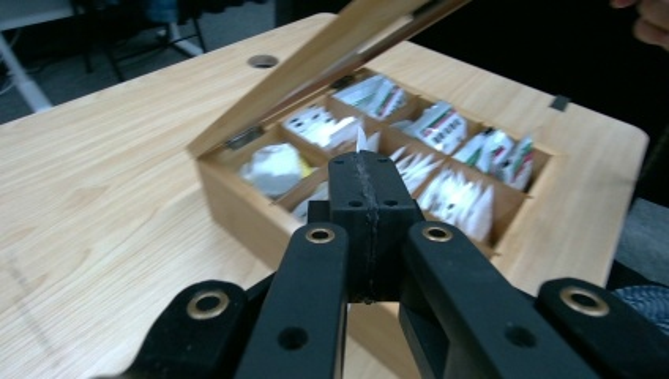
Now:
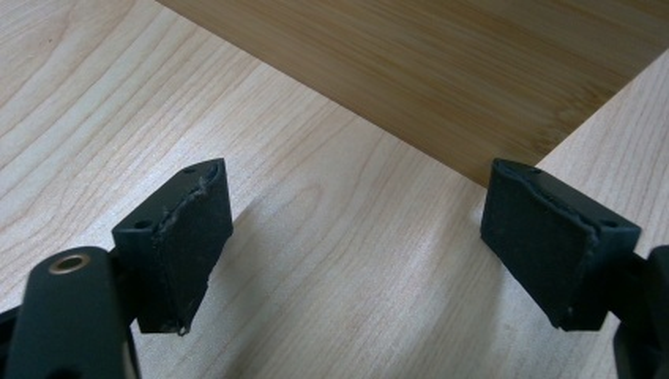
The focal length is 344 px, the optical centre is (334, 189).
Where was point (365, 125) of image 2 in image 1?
[362, 351]
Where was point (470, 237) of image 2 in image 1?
out of view
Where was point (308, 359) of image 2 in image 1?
out of view
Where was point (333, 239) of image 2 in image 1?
out of view
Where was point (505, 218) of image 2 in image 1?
on the gripper
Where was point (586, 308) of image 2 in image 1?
on the gripper
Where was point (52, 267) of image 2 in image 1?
on the gripper
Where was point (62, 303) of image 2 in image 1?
on the gripper
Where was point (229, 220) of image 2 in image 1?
on the gripper
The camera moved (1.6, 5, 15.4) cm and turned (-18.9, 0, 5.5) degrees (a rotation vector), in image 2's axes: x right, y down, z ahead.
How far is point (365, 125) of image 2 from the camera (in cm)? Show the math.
Match in image 1: (362, 351)
Lens distortion: small
Corrected for the turn = (362, 351) rotated by (18.9, 0, -5.5) degrees = (368, 224)
Parallax in y = 224 - 125 = 99 px
Pixels from centre = 224 - 189 = 35 px
Depth = (focal length × move down - pixels from centre × move ahead) / parallax = (344 × 5 - 35 × 15.4) / 99 = (1720 - 539) / 99 = 1181 / 99 = 11.9 cm
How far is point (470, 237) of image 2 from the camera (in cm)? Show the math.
Match in image 1: out of view, so can't triangulate
Depth by eye ≈ 10.1 cm
